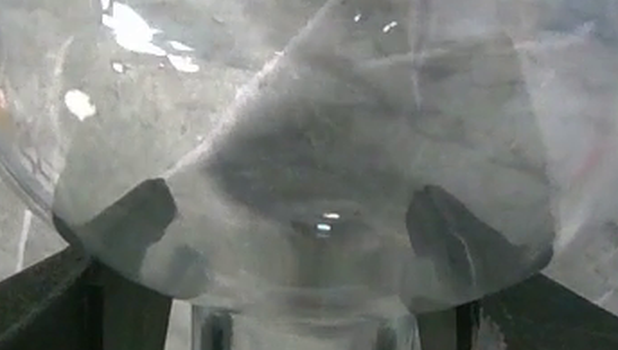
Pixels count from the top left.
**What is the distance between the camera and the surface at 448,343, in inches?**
4.2 inches

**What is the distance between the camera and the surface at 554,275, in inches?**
5.9 inches

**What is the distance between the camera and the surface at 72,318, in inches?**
3.6 inches

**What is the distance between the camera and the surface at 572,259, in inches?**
5.8 inches

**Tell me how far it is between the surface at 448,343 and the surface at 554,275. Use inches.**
2.1 inches

